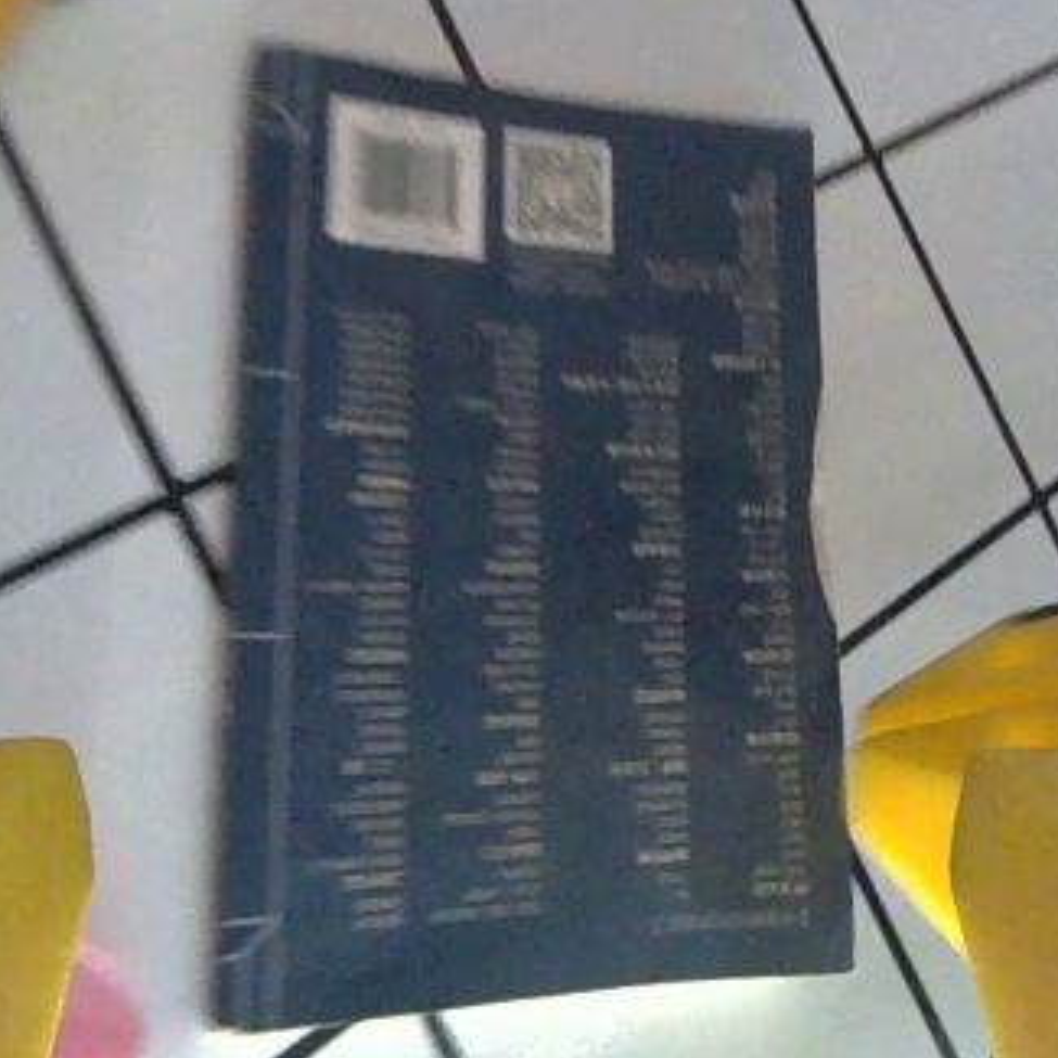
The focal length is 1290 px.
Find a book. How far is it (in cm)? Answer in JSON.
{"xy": [532, 698], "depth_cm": 25.5}
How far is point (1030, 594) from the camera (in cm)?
32.8
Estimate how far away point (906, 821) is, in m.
0.19
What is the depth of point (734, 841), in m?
0.27
